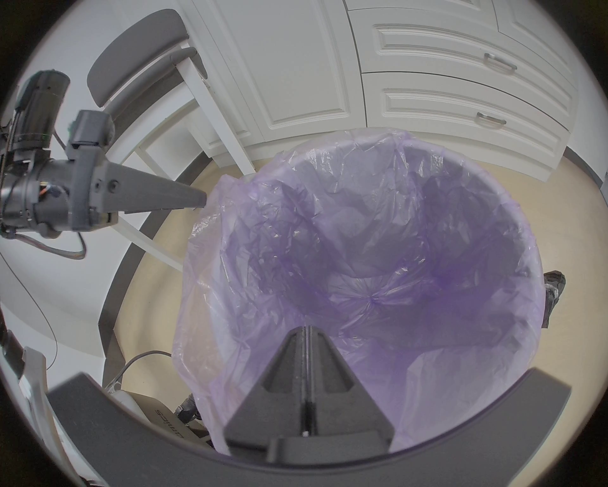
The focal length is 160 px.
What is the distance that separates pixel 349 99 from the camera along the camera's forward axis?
0.382m

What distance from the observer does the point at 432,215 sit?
13.0 cm

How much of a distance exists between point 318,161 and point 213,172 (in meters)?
0.957

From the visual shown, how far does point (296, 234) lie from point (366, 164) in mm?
93

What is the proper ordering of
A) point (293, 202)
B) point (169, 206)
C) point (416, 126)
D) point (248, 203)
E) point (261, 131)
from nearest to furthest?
1. point (169, 206)
2. point (248, 203)
3. point (293, 202)
4. point (416, 126)
5. point (261, 131)

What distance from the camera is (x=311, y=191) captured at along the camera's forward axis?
153 mm

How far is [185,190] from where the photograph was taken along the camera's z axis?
0.091 metres

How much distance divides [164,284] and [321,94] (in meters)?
0.835

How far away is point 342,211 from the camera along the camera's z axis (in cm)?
16.1

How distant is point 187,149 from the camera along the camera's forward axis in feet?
2.627

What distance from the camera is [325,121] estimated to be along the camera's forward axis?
18.54 inches

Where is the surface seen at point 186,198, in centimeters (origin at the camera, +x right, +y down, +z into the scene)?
(-7.8, -3.0, 9.2)

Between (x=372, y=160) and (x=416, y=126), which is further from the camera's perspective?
(x=416, y=126)

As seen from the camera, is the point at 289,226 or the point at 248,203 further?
the point at 289,226

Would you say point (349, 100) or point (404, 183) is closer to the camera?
point (404, 183)

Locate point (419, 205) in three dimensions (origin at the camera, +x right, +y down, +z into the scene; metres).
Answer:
(0.108, -0.036, 0.133)

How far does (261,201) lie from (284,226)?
0.102 ft

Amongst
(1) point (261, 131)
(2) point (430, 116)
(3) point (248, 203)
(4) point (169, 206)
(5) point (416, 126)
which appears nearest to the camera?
(4) point (169, 206)

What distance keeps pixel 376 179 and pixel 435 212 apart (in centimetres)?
6.5

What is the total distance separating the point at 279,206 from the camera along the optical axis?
14.2 centimetres

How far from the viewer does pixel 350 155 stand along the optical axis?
13.1 centimetres

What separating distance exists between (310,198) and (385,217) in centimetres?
7.5

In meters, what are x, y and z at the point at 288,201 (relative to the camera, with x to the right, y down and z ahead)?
(-0.014, -0.038, 0.145)
